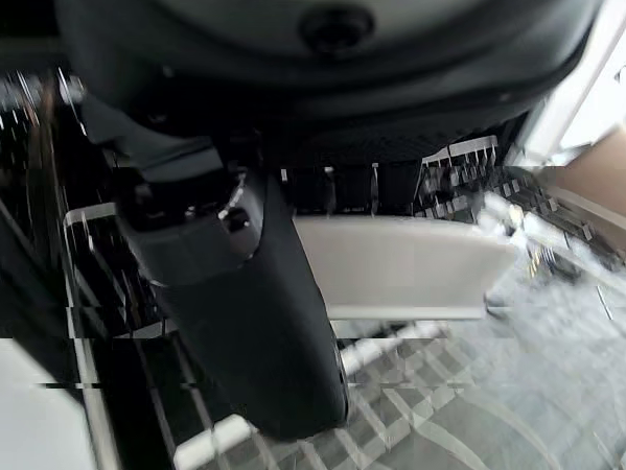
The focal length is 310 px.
Q1. Please tell me the depth of pixel (308, 336) as seen from the camera.
Options: 3.0 cm | 4.9 cm | 8.0 cm
A1. 8.0 cm

Q2. Find how much deeper pixel (39, 429) is than pixel (394, 262) in this image.
Options: 22.2 cm | 44.2 cm | 5.6 cm | 11.1 cm
A2. 11.1 cm

Q3. For the log: distance between pixel (27, 41) and pixel (39, 429)?
Options: 25.3 cm | 45.1 cm
A3. 25.3 cm

Q4. Guess how far pixel (413, 137) is from the lens.
Options: 63.2 cm | 14.1 cm | 29.8 cm | 6.6 cm
A4. 6.6 cm

Q5. Which is nearer to the camera, would you say: pixel (258, 352) or pixel (27, 41)?
Options: pixel (258, 352) | pixel (27, 41)
A5. pixel (258, 352)

